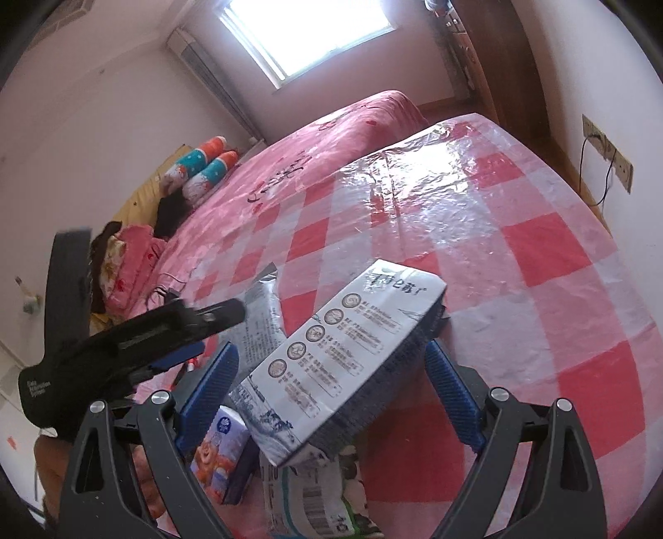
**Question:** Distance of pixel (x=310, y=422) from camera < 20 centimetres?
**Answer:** Yes

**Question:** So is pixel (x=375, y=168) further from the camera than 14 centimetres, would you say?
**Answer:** Yes

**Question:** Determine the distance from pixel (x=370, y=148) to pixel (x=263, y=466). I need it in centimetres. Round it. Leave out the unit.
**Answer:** 88

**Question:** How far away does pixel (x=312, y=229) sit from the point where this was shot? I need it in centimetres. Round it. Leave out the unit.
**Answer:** 31

